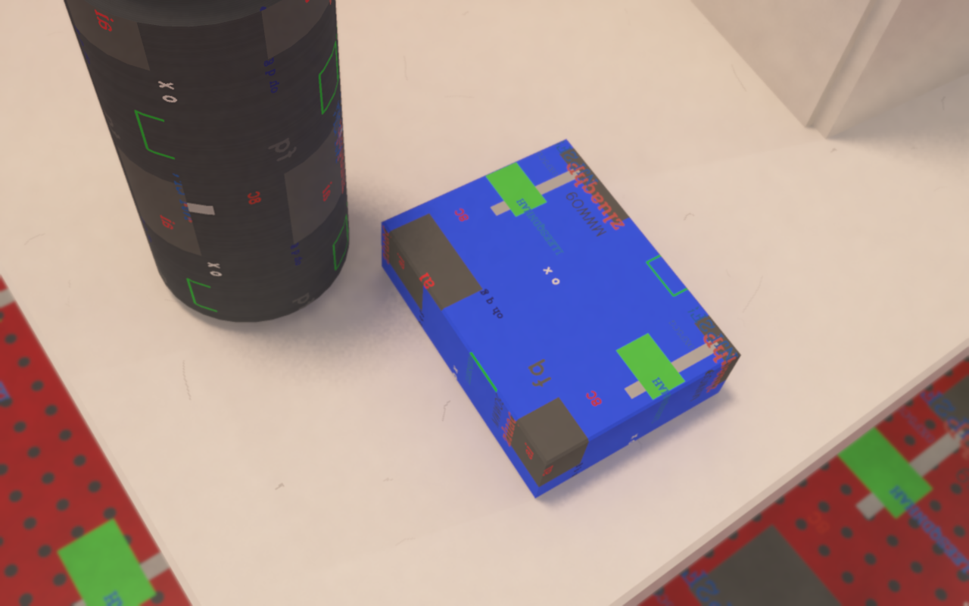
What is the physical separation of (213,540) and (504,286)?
110mm

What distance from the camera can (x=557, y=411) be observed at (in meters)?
0.295

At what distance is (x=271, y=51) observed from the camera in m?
0.235

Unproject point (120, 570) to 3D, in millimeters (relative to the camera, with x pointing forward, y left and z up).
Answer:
(913, 313, -230)

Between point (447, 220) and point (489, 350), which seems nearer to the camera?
point (489, 350)

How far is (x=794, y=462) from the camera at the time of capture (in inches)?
12.68

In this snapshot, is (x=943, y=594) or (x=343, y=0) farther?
(x=943, y=594)

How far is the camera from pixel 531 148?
0.377 metres

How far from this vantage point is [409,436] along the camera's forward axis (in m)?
0.317

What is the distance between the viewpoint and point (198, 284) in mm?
310

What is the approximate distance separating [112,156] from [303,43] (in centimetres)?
14.7

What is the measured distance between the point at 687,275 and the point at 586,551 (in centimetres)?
10.3

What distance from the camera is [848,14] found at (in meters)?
0.349

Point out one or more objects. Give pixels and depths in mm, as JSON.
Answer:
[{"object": "box", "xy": [554, 313], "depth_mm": 311}]

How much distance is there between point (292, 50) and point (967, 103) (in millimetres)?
281

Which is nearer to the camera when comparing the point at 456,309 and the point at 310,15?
the point at 310,15

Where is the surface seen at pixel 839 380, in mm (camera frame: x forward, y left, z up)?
(338, -113, -25)

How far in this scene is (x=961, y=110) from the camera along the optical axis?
40.2 cm
